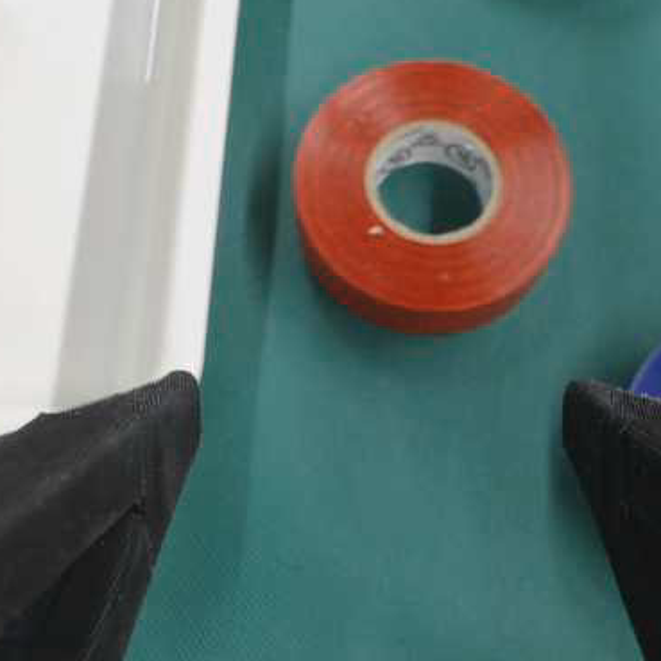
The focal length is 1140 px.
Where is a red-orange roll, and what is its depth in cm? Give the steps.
Pixel: (441, 111)
Endpoints: (296, 197), (570, 197)
Apparent span = 570 - 296 = 274 px
Actual span ≈ 7.3 cm
Depth = focal length · actual span / apparent span = 1140 · 7.3 / 274 = 30.4 cm
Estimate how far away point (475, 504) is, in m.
0.29
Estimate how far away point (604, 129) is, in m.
0.33
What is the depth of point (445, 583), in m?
0.29
